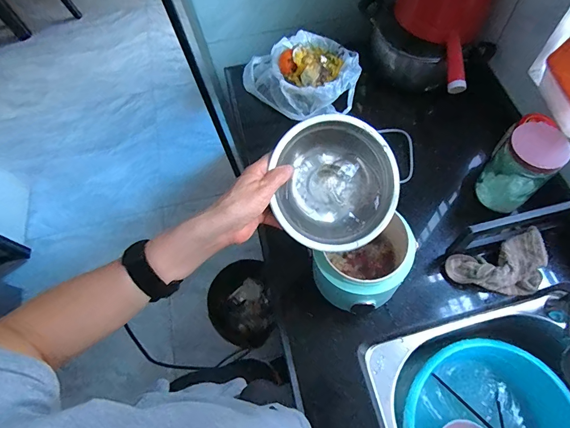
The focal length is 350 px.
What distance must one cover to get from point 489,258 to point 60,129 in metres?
2.088

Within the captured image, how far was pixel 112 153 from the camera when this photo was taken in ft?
5.934

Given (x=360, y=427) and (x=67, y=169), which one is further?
(x=67, y=169)

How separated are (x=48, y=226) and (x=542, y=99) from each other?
1859 mm

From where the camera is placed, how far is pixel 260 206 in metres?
0.396

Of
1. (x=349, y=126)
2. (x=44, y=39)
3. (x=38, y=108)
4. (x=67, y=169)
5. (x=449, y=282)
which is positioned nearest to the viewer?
(x=349, y=126)

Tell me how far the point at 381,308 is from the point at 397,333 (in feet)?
0.162

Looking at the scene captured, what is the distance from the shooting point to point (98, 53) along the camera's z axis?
2.175m

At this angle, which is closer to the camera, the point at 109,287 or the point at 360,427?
the point at 109,287

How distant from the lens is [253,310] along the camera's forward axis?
1256mm

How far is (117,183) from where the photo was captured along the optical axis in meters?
1.718

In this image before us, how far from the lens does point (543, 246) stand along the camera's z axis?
0.584 m

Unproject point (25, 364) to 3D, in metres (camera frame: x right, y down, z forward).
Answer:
(-0.174, 0.102, 0.257)

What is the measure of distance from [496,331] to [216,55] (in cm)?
94.5

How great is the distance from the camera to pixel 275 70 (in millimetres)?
767

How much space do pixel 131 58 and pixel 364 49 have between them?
5.585 ft

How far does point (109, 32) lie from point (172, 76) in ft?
1.907

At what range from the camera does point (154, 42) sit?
2.117m

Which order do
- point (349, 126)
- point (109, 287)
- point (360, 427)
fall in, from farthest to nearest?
point (360, 427)
point (349, 126)
point (109, 287)

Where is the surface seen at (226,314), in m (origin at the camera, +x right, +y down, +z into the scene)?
(-0.199, 0.353, 1.255)

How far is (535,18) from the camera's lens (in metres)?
0.615

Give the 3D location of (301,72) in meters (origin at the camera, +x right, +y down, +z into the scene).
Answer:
(0.040, -0.309, 0.770)

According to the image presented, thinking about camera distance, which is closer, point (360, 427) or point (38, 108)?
point (360, 427)
